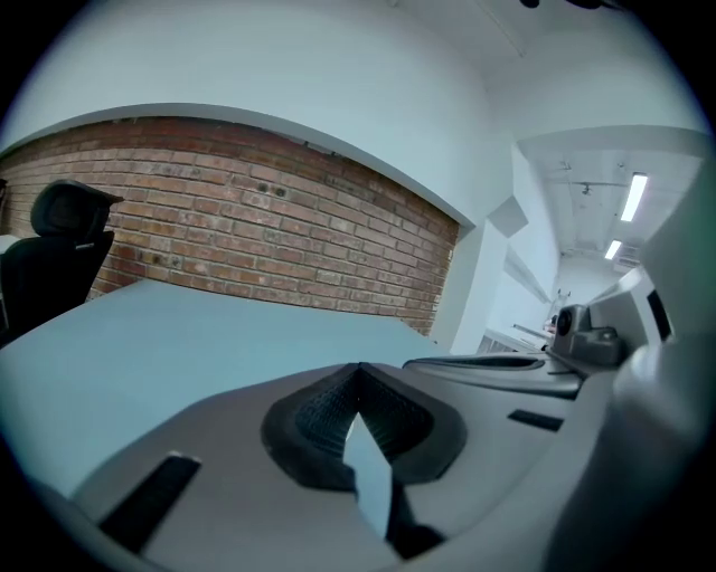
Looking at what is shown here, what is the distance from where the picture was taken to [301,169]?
0.58 m

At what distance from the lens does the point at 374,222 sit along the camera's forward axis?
75.3 cm

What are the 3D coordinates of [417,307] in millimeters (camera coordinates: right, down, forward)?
(362, 147, 977)

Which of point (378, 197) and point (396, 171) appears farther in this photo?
point (378, 197)

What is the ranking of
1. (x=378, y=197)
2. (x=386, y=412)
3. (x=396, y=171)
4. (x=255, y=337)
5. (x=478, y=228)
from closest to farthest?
(x=386, y=412) → (x=255, y=337) → (x=396, y=171) → (x=378, y=197) → (x=478, y=228)

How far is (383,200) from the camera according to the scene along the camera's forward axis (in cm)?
74.7

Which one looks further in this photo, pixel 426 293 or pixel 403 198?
pixel 426 293

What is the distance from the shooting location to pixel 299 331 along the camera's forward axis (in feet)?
1.62

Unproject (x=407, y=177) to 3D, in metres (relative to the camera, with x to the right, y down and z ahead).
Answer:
(0.214, -0.457, 0.636)

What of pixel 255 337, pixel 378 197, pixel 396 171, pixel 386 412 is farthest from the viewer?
pixel 378 197

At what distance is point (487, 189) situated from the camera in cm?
85.1

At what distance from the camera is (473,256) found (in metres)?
0.89

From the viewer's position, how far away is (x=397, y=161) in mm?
595

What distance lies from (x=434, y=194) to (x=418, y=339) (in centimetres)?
67.4

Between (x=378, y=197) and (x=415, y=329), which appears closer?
(x=378, y=197)

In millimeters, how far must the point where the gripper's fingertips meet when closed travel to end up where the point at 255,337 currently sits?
396

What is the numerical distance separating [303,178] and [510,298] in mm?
2316

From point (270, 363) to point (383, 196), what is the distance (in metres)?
0.79

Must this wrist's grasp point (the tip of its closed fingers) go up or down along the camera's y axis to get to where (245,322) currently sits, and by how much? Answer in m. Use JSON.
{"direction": "down", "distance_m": 0.062}

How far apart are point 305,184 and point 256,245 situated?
0.31m

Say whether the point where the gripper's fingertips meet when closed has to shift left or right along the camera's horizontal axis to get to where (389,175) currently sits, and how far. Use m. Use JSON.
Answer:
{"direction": "right", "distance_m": 0.135}

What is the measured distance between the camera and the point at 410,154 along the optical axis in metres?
0.61

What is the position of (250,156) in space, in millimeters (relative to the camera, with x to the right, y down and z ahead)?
(-412, -486, 488)

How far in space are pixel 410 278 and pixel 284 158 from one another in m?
0.83

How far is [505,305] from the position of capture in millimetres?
1534

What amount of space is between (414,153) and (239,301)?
943 mm

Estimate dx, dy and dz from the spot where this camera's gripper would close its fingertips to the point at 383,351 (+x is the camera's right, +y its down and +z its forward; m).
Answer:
(0.072, 0.160, 0.393)
